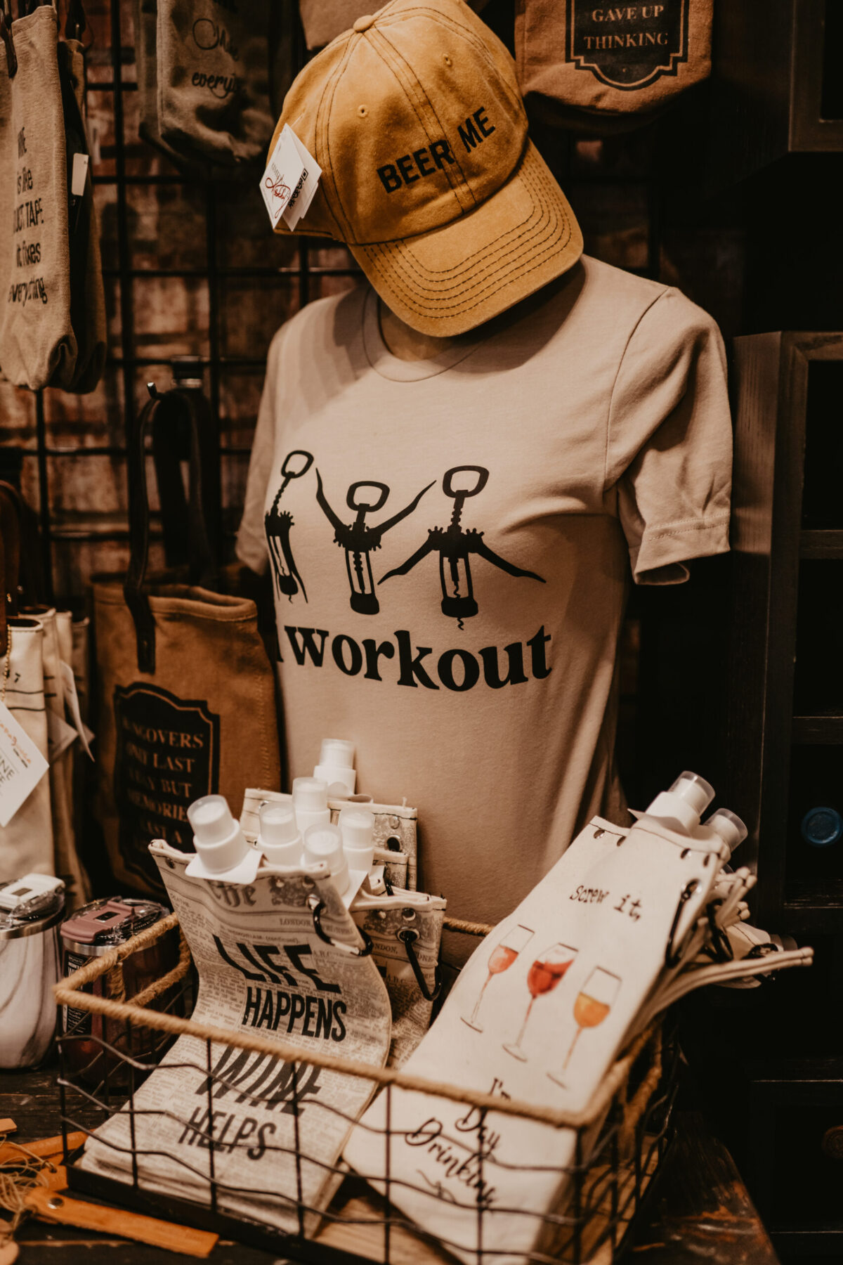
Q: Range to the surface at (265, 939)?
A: roughly 97.6 cm
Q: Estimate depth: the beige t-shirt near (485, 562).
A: roughly 106.6 cm
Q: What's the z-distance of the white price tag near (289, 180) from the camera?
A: roughly 108.8 cm
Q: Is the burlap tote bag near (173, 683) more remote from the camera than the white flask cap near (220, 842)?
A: yep
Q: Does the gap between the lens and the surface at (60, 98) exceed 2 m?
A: nope
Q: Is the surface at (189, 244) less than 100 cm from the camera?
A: nope
